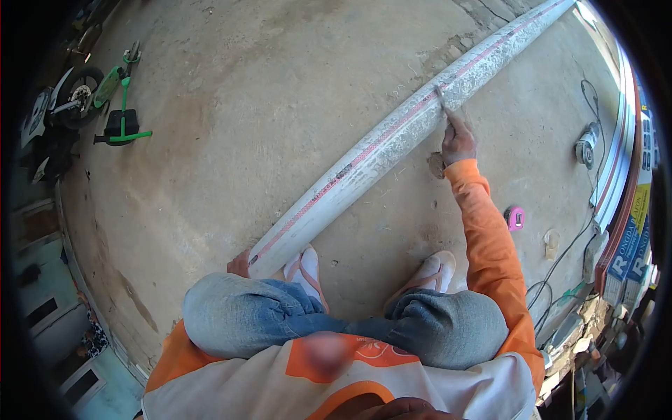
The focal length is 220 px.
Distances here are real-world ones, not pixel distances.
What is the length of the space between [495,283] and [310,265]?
415mm

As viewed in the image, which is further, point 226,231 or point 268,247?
point 226,231

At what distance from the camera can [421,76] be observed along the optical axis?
1.413ft

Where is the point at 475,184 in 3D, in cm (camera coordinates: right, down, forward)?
(23.2, -5.4, 31.2)

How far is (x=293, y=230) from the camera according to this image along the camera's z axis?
451 millimetres

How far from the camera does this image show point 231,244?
0.601 m

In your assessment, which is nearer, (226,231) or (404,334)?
(404,334)

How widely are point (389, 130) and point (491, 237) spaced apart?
0.269 metres

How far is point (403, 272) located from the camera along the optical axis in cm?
53.0

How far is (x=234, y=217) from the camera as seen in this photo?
1.896 ft

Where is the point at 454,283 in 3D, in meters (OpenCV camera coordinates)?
(0.325, 0.188, 0.520)

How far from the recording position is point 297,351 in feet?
0.678

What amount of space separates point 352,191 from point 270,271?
0.288m

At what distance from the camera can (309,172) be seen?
52.3cm

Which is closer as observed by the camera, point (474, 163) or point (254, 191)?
point (474, 163)

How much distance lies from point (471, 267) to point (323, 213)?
304 mm

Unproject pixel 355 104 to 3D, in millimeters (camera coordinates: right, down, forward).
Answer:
(38, -269, 468)

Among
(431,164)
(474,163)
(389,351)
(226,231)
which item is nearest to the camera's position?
(389,351)

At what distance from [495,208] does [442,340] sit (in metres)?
0.254

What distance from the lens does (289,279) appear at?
1.801 feet

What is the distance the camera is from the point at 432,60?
16.31 inches

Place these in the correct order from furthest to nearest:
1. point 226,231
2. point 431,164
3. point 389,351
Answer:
1. point 226,231
2. point 431,164
3. point 389,351

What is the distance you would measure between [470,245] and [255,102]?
2.001 feet
